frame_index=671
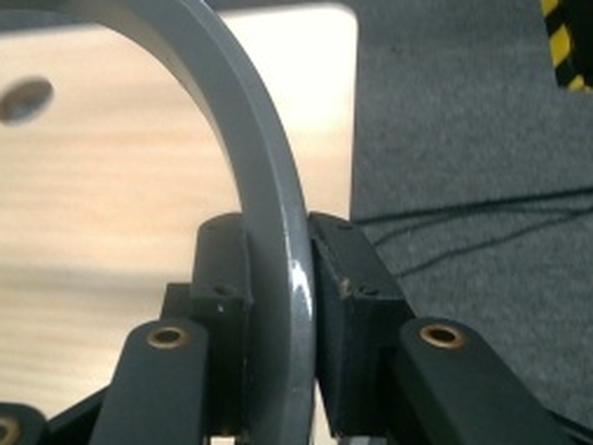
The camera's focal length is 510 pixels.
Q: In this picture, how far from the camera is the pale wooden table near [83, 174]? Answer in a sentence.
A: The pale wooden table near [83, 174] sits 32.1 cm from the camera.
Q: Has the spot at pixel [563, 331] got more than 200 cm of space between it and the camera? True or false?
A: False.
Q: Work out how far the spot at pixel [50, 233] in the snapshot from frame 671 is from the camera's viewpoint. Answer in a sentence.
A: Seen from the camera, the spot at pixel [50, 233] in the snapshot from frame 671 lies at a depth of 29.7 cm.
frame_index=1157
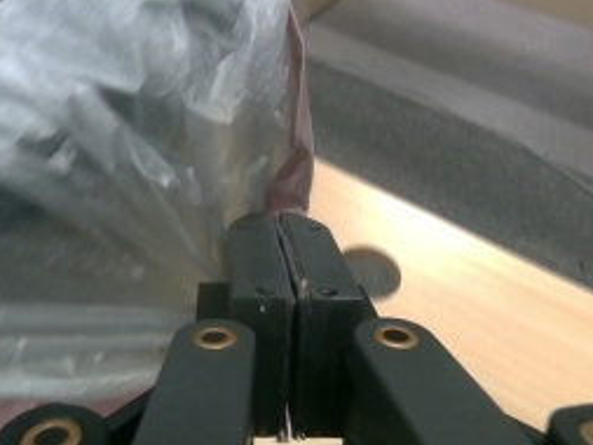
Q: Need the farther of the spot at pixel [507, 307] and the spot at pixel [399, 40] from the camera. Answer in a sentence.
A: Given the spot at pixel [507, 307] and the spot at pixel [399, 40], the farther one from the lens is the spot at pixel [399, 40].
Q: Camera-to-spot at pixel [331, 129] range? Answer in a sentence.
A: Relative to the camera, the spot at pixel [331, 129] sits at a depth of 148.6 cm.
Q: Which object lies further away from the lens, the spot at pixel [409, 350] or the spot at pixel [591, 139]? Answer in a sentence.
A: Seen from the camera, of the spot at pixel [409, 350] and the spot at pixel [591, 139] the further one is the spot at pixel [591, 139].
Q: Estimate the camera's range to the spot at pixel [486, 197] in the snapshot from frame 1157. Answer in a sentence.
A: From the lens, the spot at pixel [486, 197] in the snapshot from frame 1157 is about 138.9 cm away.
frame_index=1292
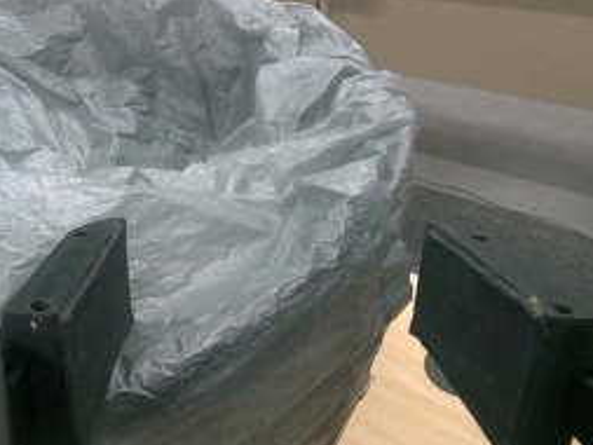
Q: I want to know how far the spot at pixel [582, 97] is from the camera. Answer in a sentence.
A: The range from the camera to the spot at pixel [582, 97] is 144.1 cm.
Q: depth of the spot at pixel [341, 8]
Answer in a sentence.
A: The spot at pixel [341, 8] has a depth from the camera of 162.1 cm.
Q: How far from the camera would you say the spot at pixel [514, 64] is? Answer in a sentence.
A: From the viewpoint of this photo, the spot at pixel [514, 64] is 147.1 cm away.
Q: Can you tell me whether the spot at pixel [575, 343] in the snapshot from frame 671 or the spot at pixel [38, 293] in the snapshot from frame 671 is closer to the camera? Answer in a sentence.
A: Between the spot at pixel [575, 343] in the snapshot from frame 671 and the spot at pixel [38, 293] in the snapshot from frame 671, the lens is nearest to the spot at pixel [38, 293] in the snapshot from frame 671.
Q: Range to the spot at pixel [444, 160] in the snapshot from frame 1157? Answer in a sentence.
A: In camera coordinates, the spot at pixel [444, 160] in the snapshot from frame 1157 has a depth of 146.3 cm.
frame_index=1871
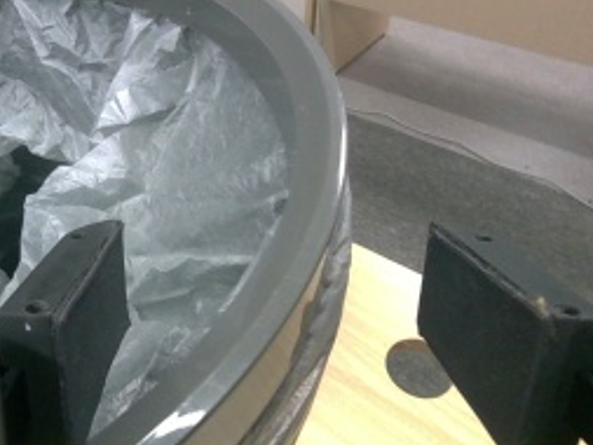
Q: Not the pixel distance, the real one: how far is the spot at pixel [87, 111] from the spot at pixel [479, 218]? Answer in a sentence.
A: The distance from the spot at pixel [87, 111] to the spot at pixel [479, 218] is 134.8 cm.
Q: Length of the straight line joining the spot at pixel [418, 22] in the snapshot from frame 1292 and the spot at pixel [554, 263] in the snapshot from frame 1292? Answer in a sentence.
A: From the spot at pixel [418, 22] in the snapshot from frame 1292 to the spot at pixel [554, 263] in the snapshot from frame 1292 it is 76.8 cm.
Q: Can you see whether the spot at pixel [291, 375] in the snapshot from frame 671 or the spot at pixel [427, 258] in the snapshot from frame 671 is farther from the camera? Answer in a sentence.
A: Of the spot at pixel [291, 375] in the snapshot from frame 671 and the spot at pixel [427, 258] in the snapshot from frame 671, the more distant from the viewpoint is the spot at pixel [427, 258] in the snapshot from frame 671.
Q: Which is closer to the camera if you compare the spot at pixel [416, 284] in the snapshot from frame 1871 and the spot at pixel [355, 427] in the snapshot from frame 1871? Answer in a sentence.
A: Of the spot at pixel [355, 427] in the snapshot from frame 1871 and the spot at pixel [416, 284] in the snapshot from frame 1871, the one nearer the lens is the spot at pixel [355, 427] in the snapshot from frame 1871.
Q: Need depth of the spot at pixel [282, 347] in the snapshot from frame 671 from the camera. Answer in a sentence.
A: From where the picture was taken, the spot at pixel [282, 347] in the snapshot from frame 671 is about 8.3 cm away.
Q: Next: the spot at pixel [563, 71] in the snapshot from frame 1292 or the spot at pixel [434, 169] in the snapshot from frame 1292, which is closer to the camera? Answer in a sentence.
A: The spot at pixel [563, 71] in the snapshot from frame 1292 and the spot at pixel [434, 169] in the snapshot from frame 1292 differ in depth, and the closer of them is the spot at pixel [563, 71] in the snapshot from frame 1292.
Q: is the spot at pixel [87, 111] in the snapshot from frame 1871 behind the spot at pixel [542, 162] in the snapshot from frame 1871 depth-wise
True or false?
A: False.
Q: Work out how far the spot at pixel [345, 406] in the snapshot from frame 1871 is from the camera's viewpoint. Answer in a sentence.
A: By my estimate, the spot at pixel [345, 406] in the snapshot from frame 1871 is 37.2 cm from the camera.
